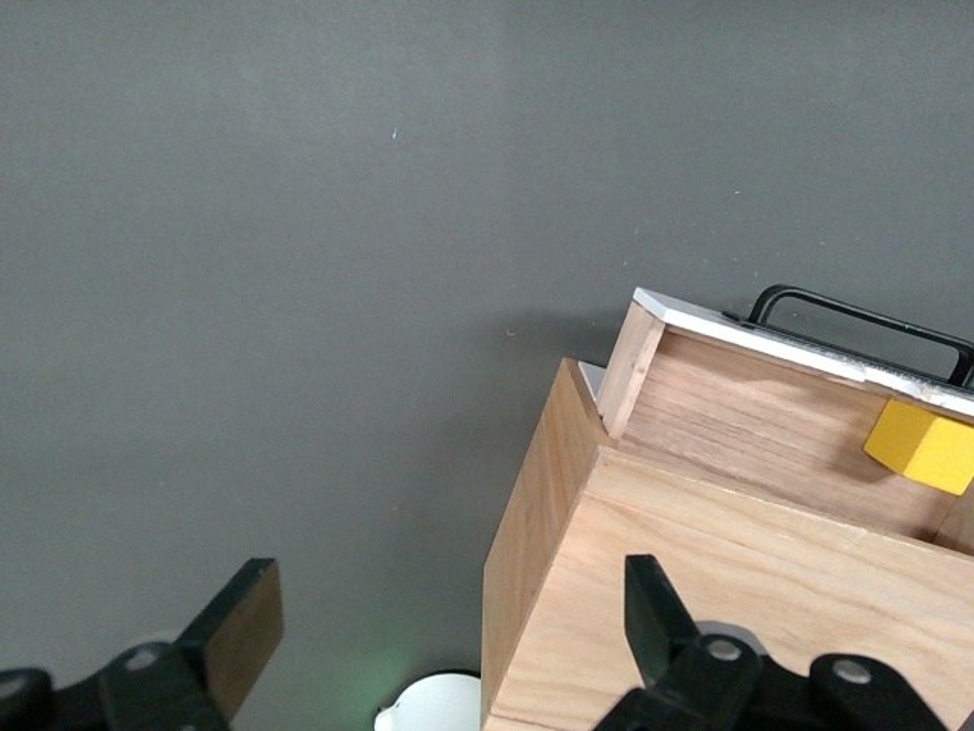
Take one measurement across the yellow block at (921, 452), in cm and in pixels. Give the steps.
Real span ≈ 4.7 cm
Opposite edges: (913, 478), (934, 415)
Apparent span = √((934 - 913)² + (478 - 415)²) = 66 px
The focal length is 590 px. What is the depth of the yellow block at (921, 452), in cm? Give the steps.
Depth = focal length · real span / apparent span = 590 · 4.7 / 66 = 42.0 cm
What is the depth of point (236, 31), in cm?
48.2
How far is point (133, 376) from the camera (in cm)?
57.7
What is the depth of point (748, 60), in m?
0.49
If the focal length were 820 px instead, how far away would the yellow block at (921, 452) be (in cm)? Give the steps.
Depth = focal length · real span / apparent span = 820 · 4.7 / 66 = 58.4 cm
